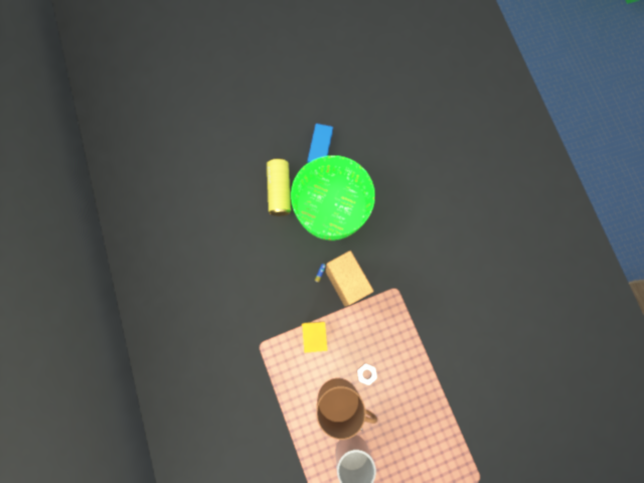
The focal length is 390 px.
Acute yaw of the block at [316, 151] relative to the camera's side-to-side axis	79°
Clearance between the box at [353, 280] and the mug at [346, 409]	16 cm
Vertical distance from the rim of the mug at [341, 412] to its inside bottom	12 cm
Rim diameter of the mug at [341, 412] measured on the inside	9 cm
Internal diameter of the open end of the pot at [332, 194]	19 cm
